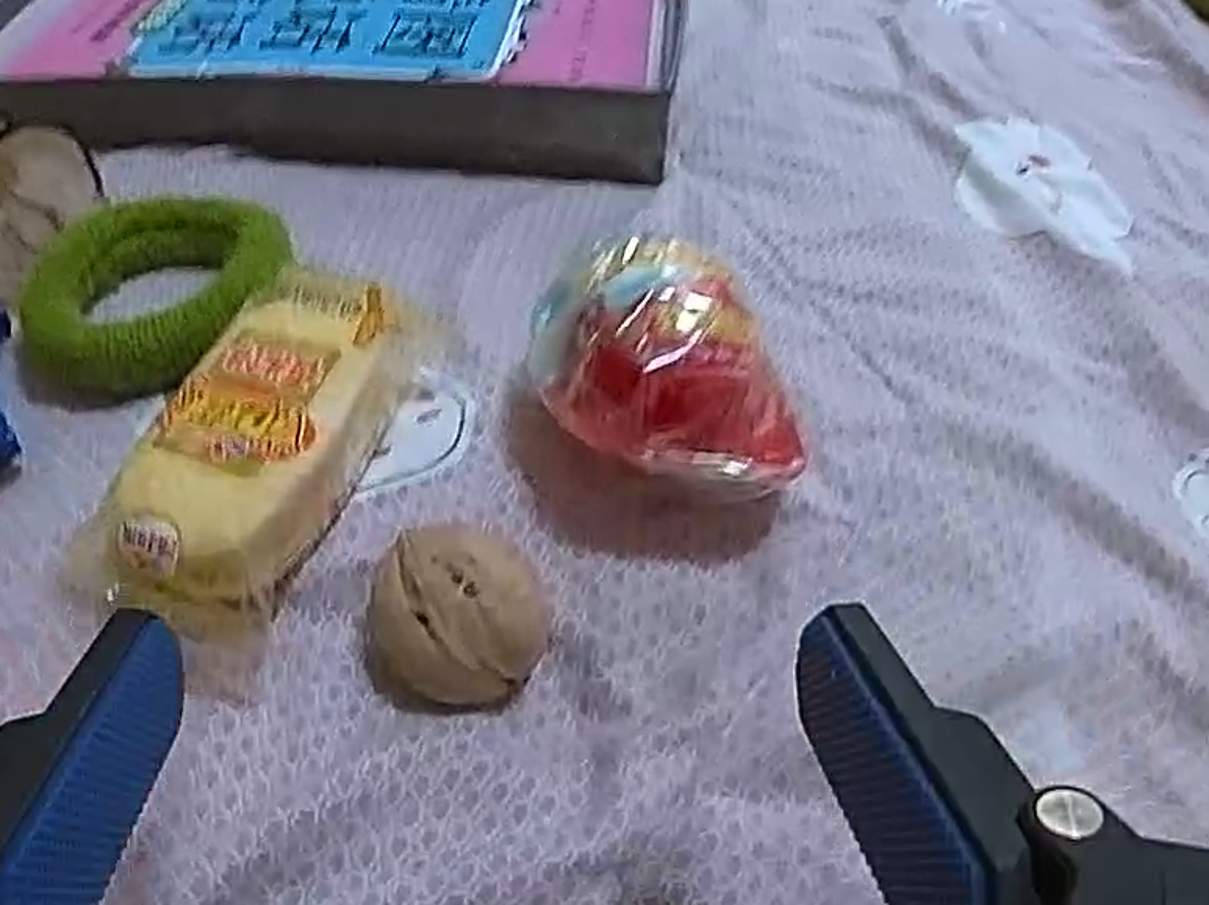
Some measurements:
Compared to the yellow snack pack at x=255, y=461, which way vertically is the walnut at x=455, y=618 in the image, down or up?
Down.
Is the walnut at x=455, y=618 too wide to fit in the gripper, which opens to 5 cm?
No.
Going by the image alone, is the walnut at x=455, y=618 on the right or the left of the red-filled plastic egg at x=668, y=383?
Left.
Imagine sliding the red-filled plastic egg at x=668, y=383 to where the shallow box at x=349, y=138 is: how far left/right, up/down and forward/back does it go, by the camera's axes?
8.3 cm left, 8.1 cm up, 13.3 cm forward.
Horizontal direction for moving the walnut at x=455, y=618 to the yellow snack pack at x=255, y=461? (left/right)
Left.
